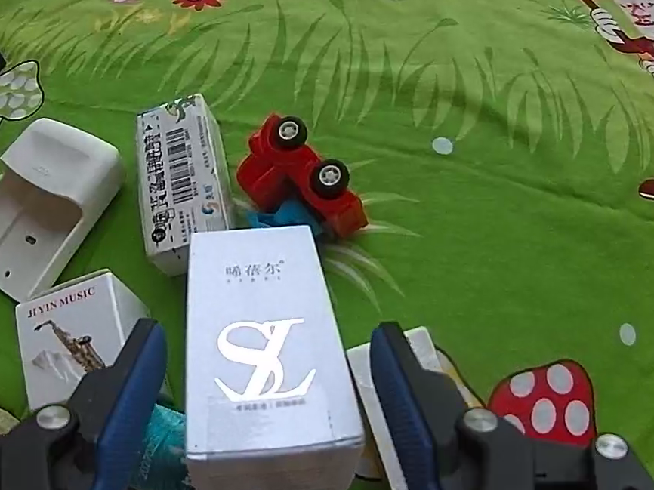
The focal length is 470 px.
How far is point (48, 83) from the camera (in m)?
0.261
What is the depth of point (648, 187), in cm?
18.2
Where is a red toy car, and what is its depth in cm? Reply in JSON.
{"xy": [282, 164], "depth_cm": 17.5}
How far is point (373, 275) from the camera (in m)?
0.181
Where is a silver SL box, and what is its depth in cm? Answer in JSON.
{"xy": [273, 414], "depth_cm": 10.1}
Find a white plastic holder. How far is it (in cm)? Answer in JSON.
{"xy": [63, 175], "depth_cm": 19.2}
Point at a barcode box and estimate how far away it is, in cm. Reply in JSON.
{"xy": [180, 154], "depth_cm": 18.9}
